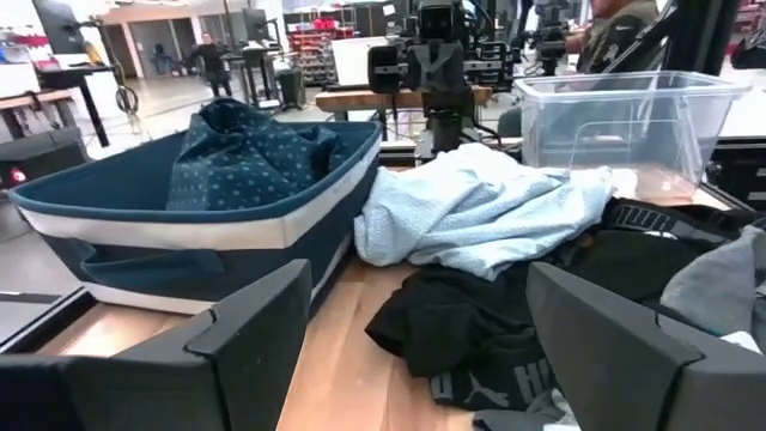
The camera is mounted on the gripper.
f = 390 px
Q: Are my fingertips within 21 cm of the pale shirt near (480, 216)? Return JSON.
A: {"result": false}
